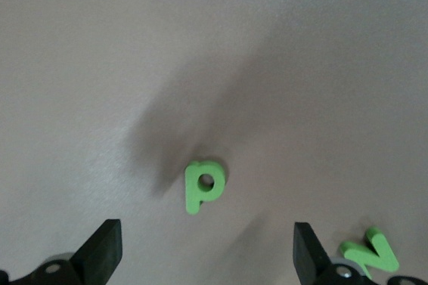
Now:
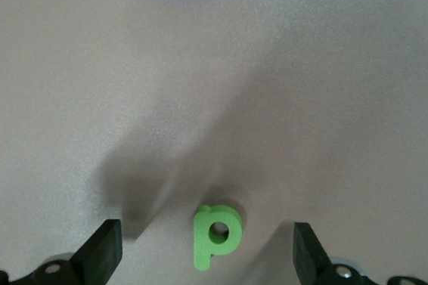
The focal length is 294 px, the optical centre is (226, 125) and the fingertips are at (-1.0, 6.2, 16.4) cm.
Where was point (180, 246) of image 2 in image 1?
[175, 196]
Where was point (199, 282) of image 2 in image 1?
[190, 225]
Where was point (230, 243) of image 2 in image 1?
[215, 191]
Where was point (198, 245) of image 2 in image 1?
[189, 193]
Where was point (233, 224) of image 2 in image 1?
[217, 175]
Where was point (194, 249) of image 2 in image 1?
[186, 197]
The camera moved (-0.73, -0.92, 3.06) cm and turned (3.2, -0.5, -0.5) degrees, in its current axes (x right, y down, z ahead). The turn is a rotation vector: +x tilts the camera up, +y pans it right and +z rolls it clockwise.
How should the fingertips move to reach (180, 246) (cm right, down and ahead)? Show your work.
Same point in image 1: (175, 196)
Lens distortion: small
Corrected for the turn = (175, 196) rotated by (-3.2, 0.5, 0.5) degrees = (176, 213)
Parallax in y = 213 - 246 = -33 px
Pixels from centre = 213 - 125 = 88 px
Depth = (focal length * move down - pixels from centre * move ahead) / parallax = (294 * (-0.92) - 88 * 3.06) / (-33) = (-270.48 - 269.28) / (-33) = -539.76 / (-33) = 16.4 cm
Right of the camera = (x - centre x) * depth / focal length = (180 - 226) * 16.4 / 294 = -2.6 cm
Down from the camera = (y - centre y) * depth / focal length = (246 - 125) * 16.4 / 294 = 6.7 cm
From the fingertips = (right, down, depth) - fingertips = (-2.6, 6.7, 16.4) - (-1.0, 6.2, 16.4) = (-1.6, 0.5, 0.0) cm
Between the fingers? yes
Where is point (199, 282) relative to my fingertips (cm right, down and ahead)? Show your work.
Same point in image 1: (190, 225)
Lens distortion: small
Corrected for the turn = (190, 225) rotated by (-3.2, 0.5, 0.5) degrees = (191, 243)
Parallax in y = 243 - 282 = -39 px
Pixels from centre = 243 - 125 = 118 px
Depth = (focal length * move down - pixels from centre * move ahead) / parallax = (294 * (-0.92) - 118 * 3.06) / (-39) = (-270.48 - 361.08) / (-39) = -631.56 / (-39) = 16.2 cm
Right of the camera = (x - centre x) * depth / focal length = (199 - 226) * 16.2 / 294 = -1.5 cm
Down from the camera = (y - centre y) * depth / focal length = (282 - 125) * 16.2 / 294 = 8.7 cm
From the fingertips = (right, down, depth) - fingertips = (-1.5, 8.7, 16.2) - (-1.0, 6.2, 16.4) = (-0.5, 2.5, -0.2) cm
Between the fingers? no
